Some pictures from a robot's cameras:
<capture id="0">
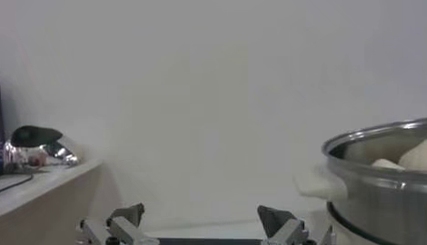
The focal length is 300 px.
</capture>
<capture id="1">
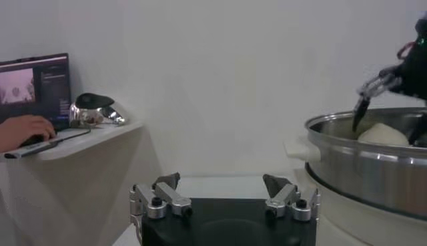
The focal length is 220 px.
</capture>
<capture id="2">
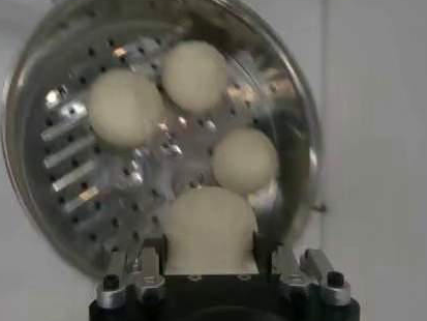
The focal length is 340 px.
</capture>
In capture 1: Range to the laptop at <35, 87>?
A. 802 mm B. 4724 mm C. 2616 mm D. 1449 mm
A

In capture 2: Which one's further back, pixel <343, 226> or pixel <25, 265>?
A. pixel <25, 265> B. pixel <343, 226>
B

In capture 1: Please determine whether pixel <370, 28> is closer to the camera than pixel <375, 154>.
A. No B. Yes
A

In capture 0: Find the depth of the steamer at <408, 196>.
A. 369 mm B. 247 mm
B

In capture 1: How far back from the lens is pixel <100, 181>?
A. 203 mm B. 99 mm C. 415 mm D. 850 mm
D

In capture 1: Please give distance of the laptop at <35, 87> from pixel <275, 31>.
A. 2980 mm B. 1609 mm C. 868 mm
C

